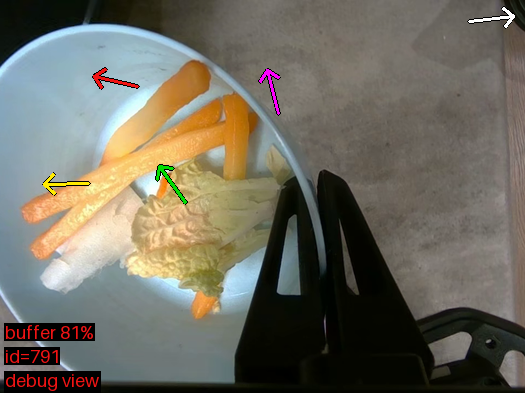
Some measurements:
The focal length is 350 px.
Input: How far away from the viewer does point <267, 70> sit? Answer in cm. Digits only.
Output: 68.3
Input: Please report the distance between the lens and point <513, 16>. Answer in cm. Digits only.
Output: 61.2
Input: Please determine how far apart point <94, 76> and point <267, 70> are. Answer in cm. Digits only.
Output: 59.4
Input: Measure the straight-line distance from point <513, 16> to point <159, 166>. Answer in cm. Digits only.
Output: 76.4
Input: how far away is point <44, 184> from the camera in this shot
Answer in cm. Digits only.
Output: 14.3
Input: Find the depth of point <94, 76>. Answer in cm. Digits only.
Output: 12.9
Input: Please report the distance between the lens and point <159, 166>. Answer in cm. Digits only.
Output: 12.9
